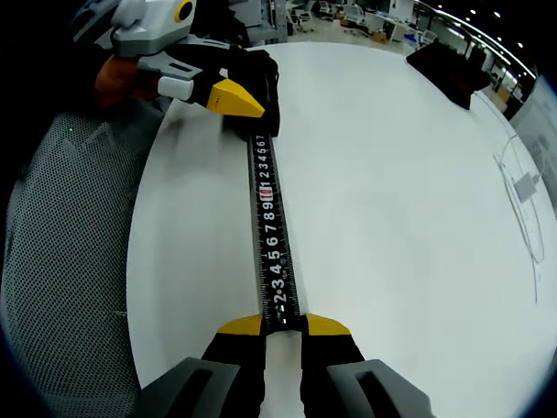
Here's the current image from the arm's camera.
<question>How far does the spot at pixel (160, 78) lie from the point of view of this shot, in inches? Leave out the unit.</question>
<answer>4.7</answer>
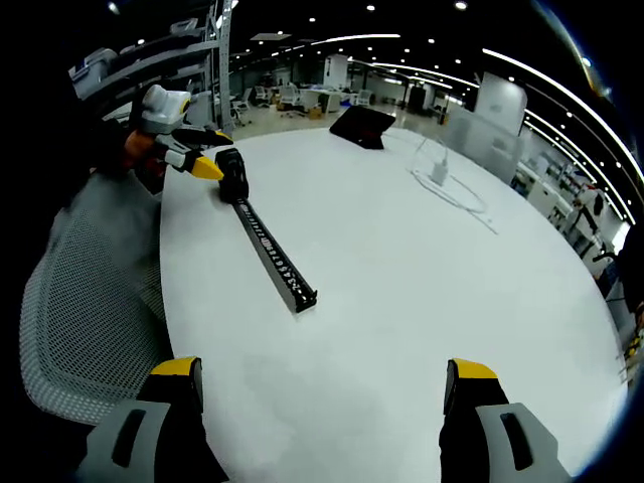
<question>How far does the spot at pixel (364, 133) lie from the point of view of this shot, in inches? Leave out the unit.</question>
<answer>22.7</answer>
